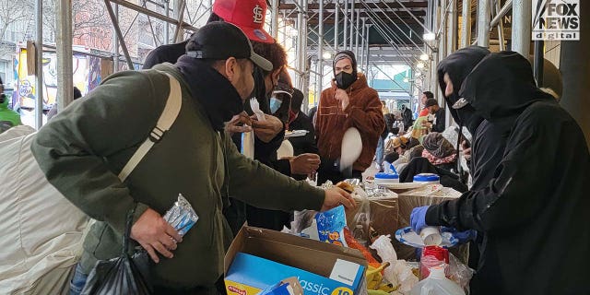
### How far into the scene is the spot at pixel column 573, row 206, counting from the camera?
The spot at pixel column 573, row 206 sits about 1919 millimetres away.

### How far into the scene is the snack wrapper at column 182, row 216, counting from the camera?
The snack wrapper at column 182, row 216 sits about 1813 millimetres away.

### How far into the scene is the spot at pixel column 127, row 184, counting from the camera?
The spot at pixel column 127, row 184 sits about 1803 millimetres away.

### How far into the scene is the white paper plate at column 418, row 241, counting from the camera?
The white paper plate at column 418, row 241 sits about 2356 millimetres away.

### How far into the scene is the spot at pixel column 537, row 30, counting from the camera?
The spot at pixel column 537, row 30 sits about 2685 millimetres away.

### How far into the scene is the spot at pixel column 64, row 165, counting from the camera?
The spot at pixel column 64, row 165 sits about 1694 millimetres away.

